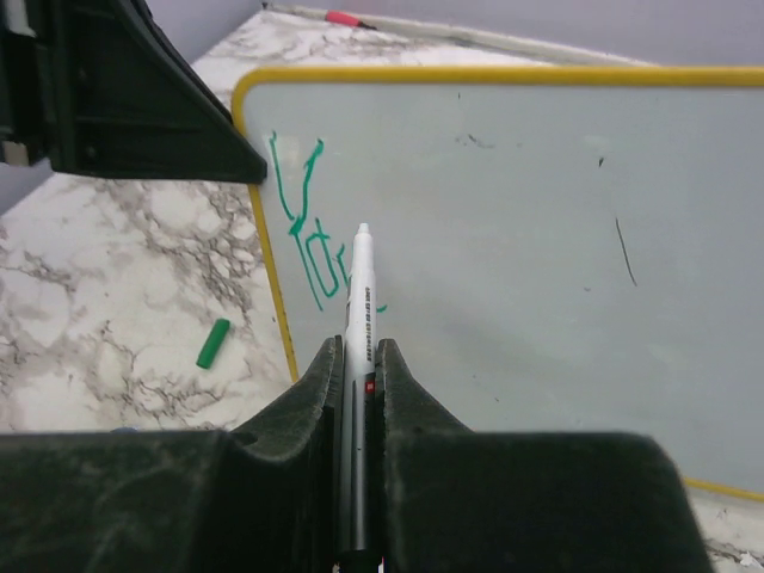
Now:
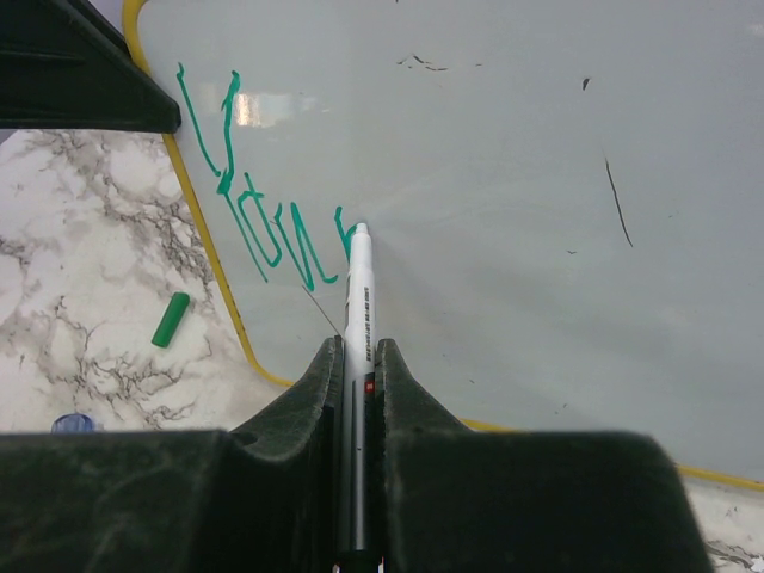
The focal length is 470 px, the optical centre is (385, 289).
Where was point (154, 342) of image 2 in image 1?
[198, 363]
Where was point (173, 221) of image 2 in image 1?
[212, 254]
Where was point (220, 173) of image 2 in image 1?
[293, 218]
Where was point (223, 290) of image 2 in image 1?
[280, 317]
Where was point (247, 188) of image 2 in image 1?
[316, 230]
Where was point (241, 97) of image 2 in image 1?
[322, 159]
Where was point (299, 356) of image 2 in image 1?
hidden
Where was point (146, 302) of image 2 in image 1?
[188, 327]
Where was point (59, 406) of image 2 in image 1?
[107, 422]
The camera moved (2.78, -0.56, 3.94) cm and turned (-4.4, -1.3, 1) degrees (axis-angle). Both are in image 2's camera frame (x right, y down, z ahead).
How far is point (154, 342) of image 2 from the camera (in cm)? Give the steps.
Same point in image 1: (198, 363)
Lens distortion: small
With the camera's turn undone = (198, 363) rotated by (4.4, 1.3, -1) degrees = (213, 329)
Shift in x = 213 - 154 = 59 px
Pixels from centre = 213 - 385 = -172 px
Depth = (focal length * move right - pixels from centre * move ahead) / shift = (470 * 2.78 - (-172) * 3.94) / 59 = (1306.6 - (-677.68)) / 59 = 1984.28 / 59 = 33.6 cm
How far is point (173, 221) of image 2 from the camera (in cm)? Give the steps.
Same point in image 1: (212, 254)
Lens distortion: small
With the camera's turn undone = (212, 254) rotated by (4.4, 1.3, -1) degrees = (222, 221)
Shift in x = 222 - 173 = 49 px
Pixels from centre = 222 - 385 = -163 px
Depth = (focal length * move right - pixels from centre * move ahead) / shift = (470 * 2.78 - (-163) * 3.94) / 49 = (1306.6 - (-642.22)) / 49 = 1948.82 / 49 = 39.8 cm
